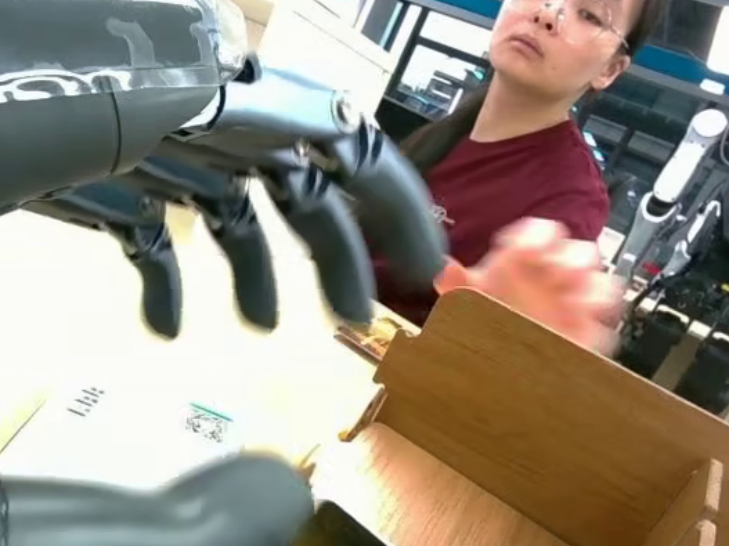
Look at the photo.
From where the picture was taken, the point at [585, 384] is about 0.208m away.
From the lens, the point at [544, 342] is about 0.214m away.
The camera is separated from the point at [605, 420] by 0.207m.
Looking through the camera, the point at [549, 441] is about 0.217m away.
